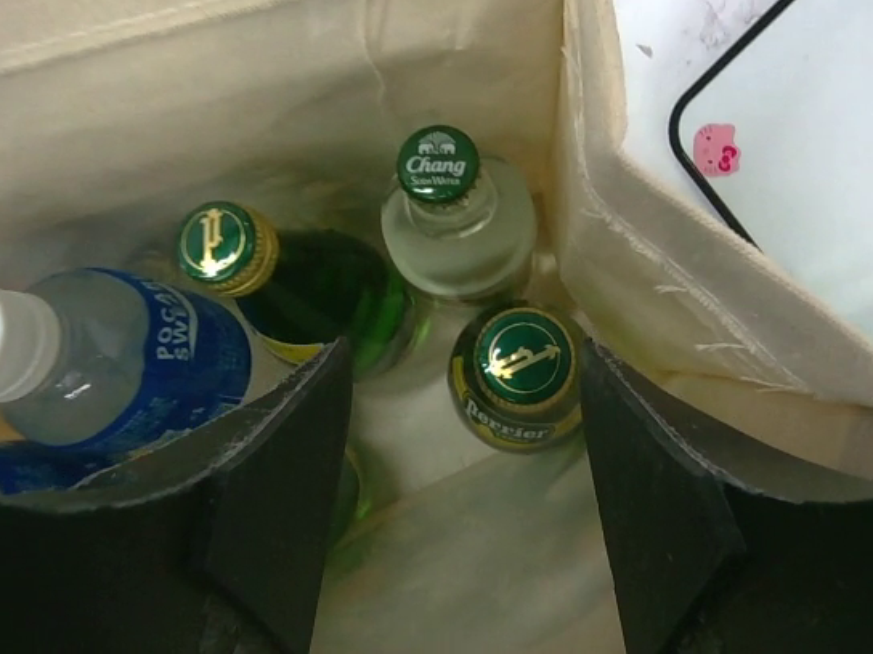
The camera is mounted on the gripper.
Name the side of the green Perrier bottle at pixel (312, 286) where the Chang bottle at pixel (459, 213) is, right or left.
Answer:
right
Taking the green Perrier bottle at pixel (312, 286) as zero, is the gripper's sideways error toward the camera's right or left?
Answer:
right
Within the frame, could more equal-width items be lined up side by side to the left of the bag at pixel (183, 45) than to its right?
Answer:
no
